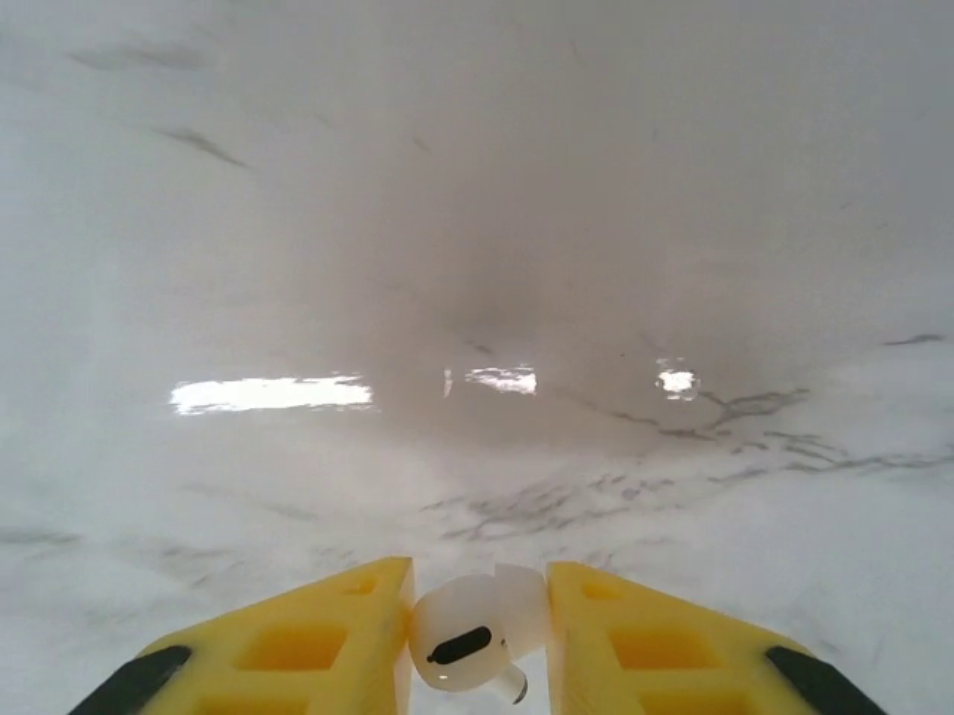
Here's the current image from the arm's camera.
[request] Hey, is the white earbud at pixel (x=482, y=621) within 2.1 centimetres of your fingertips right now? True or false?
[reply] True.
